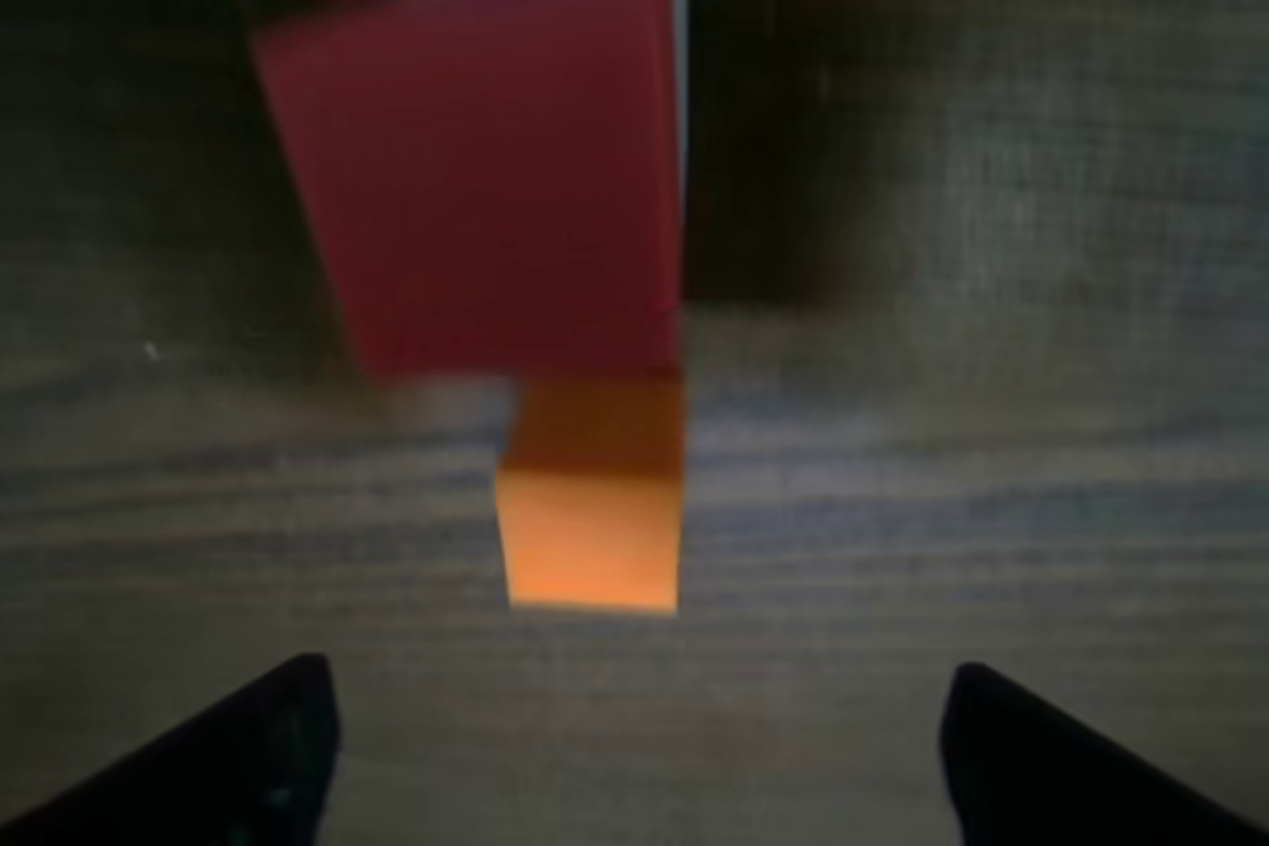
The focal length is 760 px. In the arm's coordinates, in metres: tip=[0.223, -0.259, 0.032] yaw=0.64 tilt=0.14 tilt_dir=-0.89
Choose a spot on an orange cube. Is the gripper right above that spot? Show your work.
Orange cube: pixel (591, 522)
Where the gripper would land: (637, 608)
Error right in the picture ~ -0.006 m
Error up in the picture ~ 0.017 m
Picture right, in the arm's axes = (cos(yaw), sin(yaw)) = (cos(0.64), sin(0.64)) = (0.802, 0.597)
Picture up, in the arm's axes = (-sin(yaw), cos(yaw)) = (-0.597, 0.802)
Move = error right * picture right + error up * picture up = -0.006 * (0.802, 0.597) + 0.017 * (-0.597, 0.802) = (-0.015, 0.010) m
New position = tip + move = (0.223, -0.259) + (-0.015, 0.010) = (0.208, -0.249) m
Length of the move = sqrt((-0.015)**2 + 0.010**2) = 0.018 m
Lined up (within 0.02 m)? 0.018 < 0.02, so yes
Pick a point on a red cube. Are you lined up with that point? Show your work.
Red cube: pixel (494, 189)
Where the gripper would land: (637, 608)
Error right in the picture ~ -0.007 m
Error up in the picture ~ 0.069 m
Picture right, in the arm's axes = (cos(yaw), sin(yaw)) = (cos(0.64), sin(0.64)) = (0.802, 0.597)
Picture up, in the arm's axes = (-sin(yaw), cos(yaw)) = (-0.597, 0.802)
Move = error right * picture right + error up * picture up = -0.007 * (0.802, 0.597) + 0.069 * (-0.597, 0.802) = (-0.047, 0.051) m
New position = tip + move = (0.223, -0.259) + (-0.047, 0.051) = (0.176, -0.208) m
Length of the move = sqrt((-0.047)**2 + 0.051**2) = 0.069 m
Lined up (within 0.02 m)? 0.069 >= 0.02, so no
